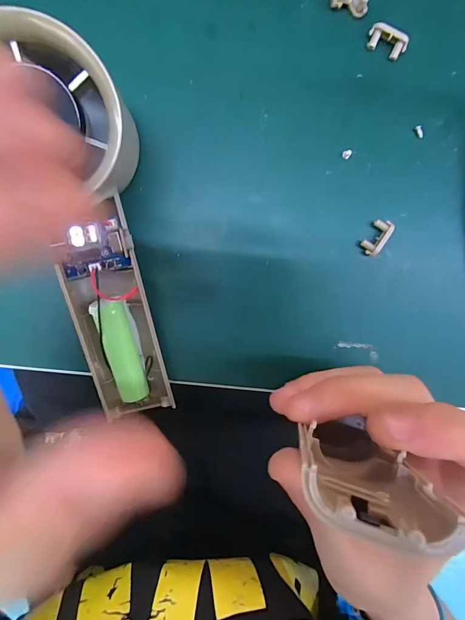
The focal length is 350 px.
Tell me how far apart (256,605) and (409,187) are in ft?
0.825

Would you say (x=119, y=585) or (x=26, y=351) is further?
(x=119, y=585)

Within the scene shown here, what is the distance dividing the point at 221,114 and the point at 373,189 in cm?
8.6

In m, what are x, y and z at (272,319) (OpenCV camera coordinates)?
(0.022, 0.005, 0.194)

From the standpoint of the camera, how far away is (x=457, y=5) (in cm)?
17.2

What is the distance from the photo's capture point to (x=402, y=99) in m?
0.177

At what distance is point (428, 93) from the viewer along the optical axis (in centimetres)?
17.7

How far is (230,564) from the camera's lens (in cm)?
23.1

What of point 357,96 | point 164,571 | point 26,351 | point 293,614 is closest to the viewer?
point 26,351

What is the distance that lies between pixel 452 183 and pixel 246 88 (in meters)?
0.117

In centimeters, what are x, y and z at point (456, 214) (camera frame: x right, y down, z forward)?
(11.8, -5.0, 18.3)

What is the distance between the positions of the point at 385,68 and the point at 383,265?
9.8cm

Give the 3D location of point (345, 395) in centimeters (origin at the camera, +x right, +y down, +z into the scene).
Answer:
(4.3, 3.2, 13.1)

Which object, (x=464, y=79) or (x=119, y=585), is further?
(x=119, y=585)

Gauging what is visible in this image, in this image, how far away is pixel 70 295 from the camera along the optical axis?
6.11 inches

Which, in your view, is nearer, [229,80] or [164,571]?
[229,80]

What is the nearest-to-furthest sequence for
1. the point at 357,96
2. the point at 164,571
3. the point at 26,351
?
1. the point at 26,351
2. the point at 357,96
3. the point at 164,571

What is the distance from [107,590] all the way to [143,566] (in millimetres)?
23

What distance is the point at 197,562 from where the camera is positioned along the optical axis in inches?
9.07

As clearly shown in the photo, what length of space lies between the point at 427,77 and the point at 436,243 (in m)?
0.083

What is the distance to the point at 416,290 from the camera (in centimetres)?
19.0

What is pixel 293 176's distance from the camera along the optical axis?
182 mm

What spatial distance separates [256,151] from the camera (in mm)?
178
